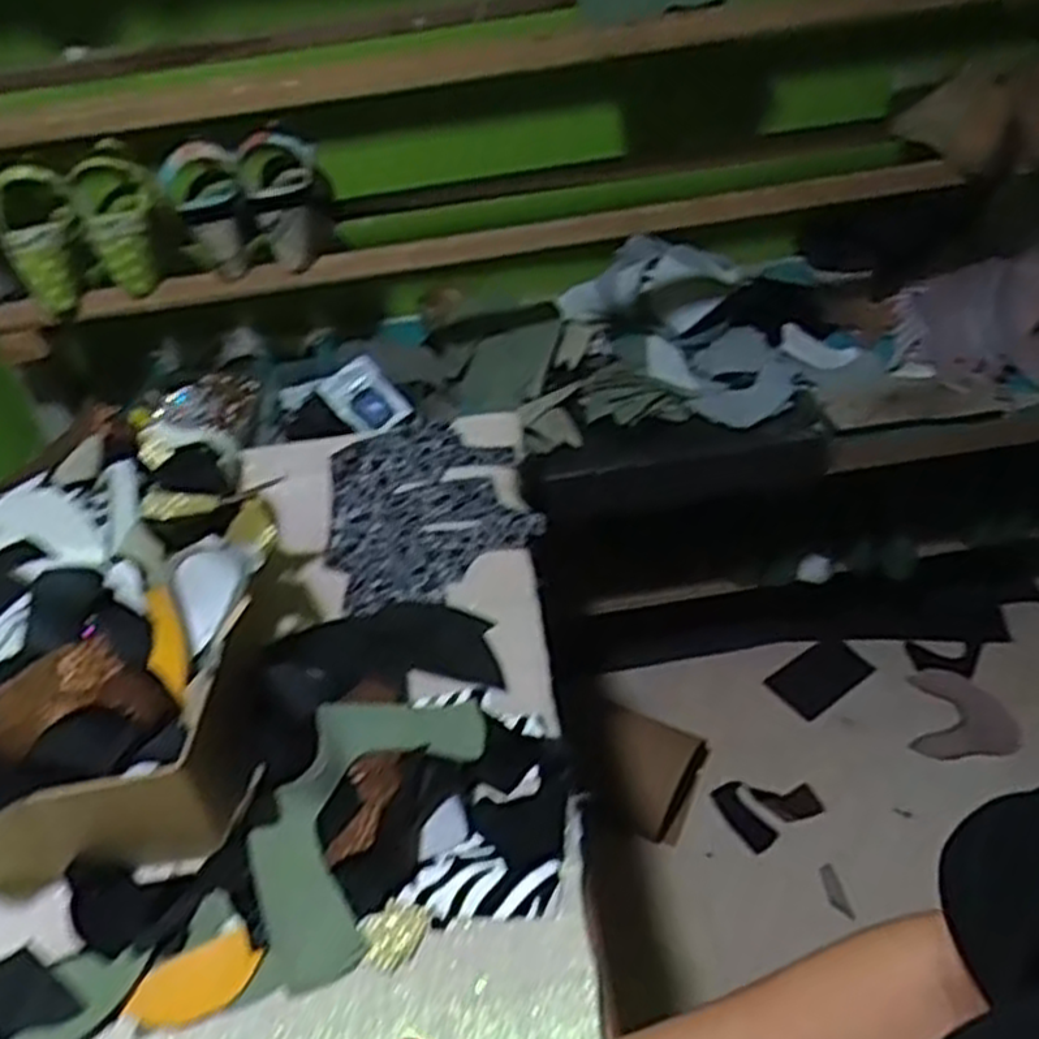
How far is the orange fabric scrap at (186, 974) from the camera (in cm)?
59.8
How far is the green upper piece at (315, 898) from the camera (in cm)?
65.3
